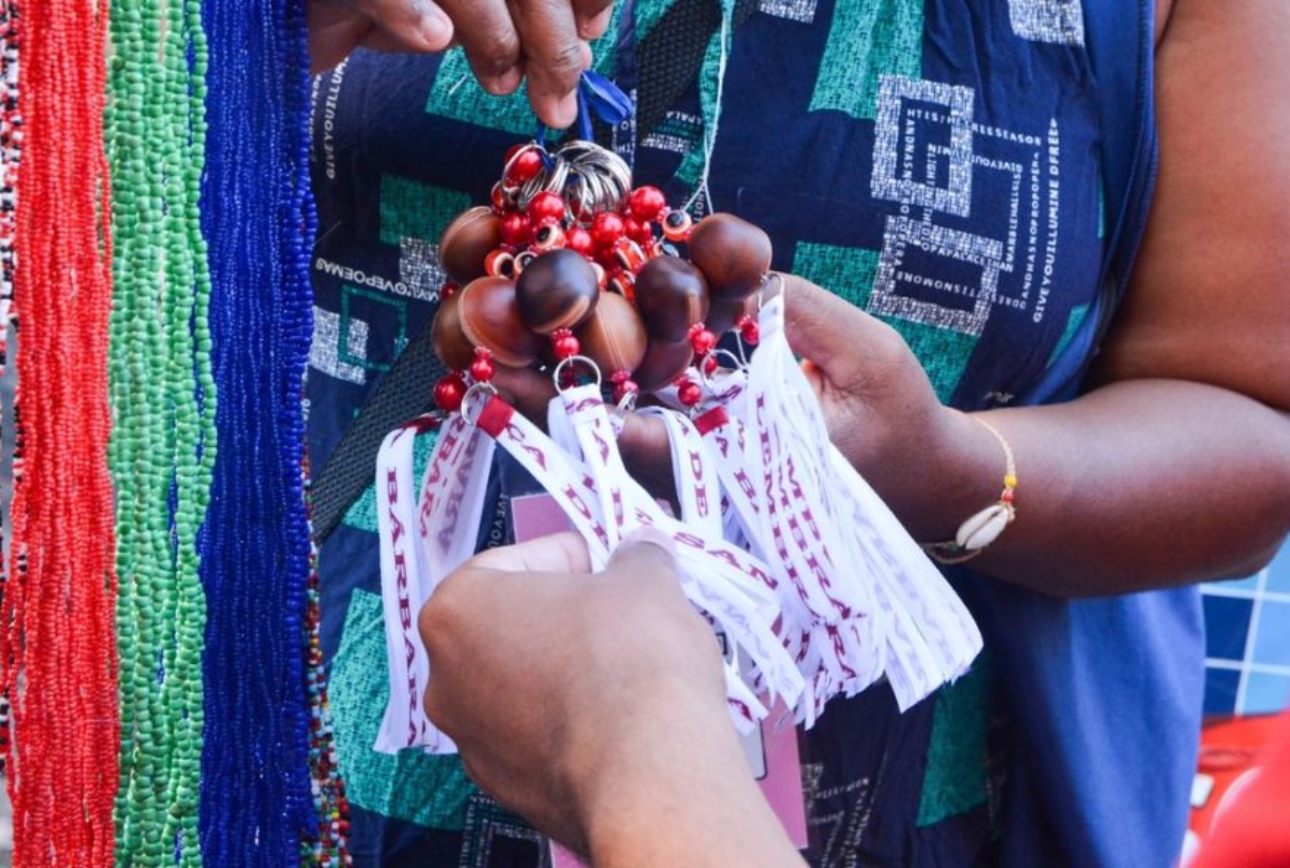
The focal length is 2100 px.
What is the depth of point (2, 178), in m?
0.540
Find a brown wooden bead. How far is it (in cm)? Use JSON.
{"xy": [670, 298], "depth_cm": 58.8}
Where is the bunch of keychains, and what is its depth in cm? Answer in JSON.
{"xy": [716, 418], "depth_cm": 62.2}
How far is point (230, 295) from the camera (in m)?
0.587
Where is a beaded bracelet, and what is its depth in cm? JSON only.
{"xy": [984, 518], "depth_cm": 70.9}
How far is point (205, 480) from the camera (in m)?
0.582
